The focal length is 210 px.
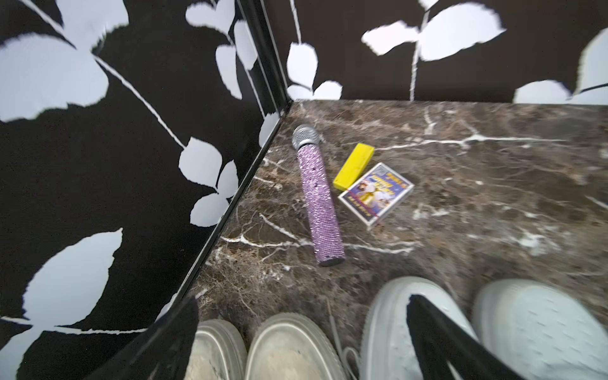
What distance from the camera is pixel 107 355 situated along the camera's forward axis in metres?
0.279

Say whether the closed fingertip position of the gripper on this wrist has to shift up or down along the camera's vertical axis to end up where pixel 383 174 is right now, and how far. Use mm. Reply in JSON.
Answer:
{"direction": "up", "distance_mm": 65}

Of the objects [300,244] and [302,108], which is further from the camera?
[302,108]

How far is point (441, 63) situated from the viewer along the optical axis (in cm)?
36.8

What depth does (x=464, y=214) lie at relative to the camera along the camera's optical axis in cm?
27.9

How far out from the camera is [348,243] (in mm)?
293

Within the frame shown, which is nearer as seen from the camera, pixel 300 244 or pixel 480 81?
pixel 300 244

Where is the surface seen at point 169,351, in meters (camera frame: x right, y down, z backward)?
(-0.047, 0.058, -0.078)

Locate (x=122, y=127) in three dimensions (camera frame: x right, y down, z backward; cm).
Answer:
(-21.1, -6.3, -25.6)

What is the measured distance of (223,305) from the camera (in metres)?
0.287

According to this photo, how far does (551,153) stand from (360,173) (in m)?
0.259

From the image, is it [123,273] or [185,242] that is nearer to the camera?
[123,273]

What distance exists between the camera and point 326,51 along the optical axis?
16.64 inches

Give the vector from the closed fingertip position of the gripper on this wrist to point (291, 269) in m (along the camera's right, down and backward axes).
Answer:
(-0.010, 0.059, -0.197)

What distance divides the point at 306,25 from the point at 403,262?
41.0 centimetres

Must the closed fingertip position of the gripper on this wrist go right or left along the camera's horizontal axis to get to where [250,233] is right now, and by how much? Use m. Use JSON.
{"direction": "left", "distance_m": 0.076}

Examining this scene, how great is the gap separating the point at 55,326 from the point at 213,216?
0.724 ft

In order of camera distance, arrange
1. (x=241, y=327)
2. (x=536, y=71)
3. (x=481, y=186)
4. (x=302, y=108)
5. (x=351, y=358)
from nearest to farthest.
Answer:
(x=351, y=358), (x=241, y=327), (x=481, y=186), (x=536, y=71), (x=302, y=108)

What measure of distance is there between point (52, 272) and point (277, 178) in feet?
0.957

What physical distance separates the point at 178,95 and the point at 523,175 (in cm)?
49.4

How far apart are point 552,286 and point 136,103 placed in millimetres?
504

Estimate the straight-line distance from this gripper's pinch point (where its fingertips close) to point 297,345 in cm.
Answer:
13.7

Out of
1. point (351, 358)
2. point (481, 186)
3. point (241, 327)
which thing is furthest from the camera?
point (481, 186)

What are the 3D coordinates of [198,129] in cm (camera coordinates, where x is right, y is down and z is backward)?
(-16.4, -8.3, -35.1)

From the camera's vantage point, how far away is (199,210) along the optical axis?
0.375 meters

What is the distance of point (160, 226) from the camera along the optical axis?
0.318 metres

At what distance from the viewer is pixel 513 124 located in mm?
336
